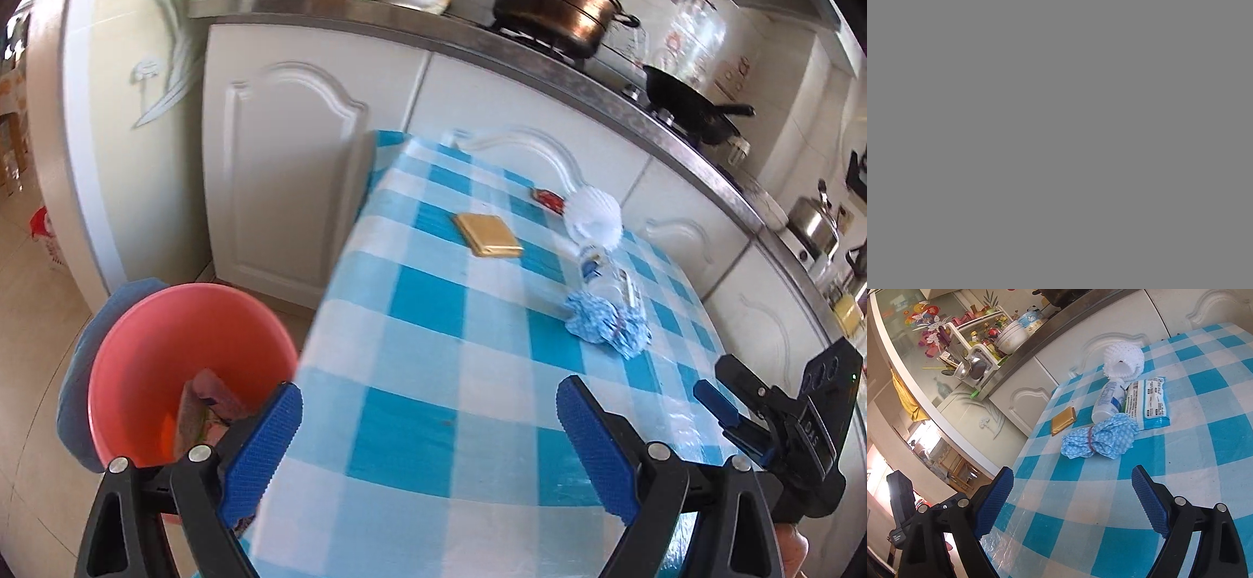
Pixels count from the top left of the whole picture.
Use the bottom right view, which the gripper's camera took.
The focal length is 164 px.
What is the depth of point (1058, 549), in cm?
14.4
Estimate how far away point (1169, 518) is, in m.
0.060
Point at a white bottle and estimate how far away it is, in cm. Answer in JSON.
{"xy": [1108, 401], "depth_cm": 23.1}
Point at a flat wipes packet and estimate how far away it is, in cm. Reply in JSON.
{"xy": [1149, 402], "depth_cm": 20.8}
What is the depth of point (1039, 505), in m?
0.216
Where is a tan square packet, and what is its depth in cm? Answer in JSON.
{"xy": [1064, 421], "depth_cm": 33.7}
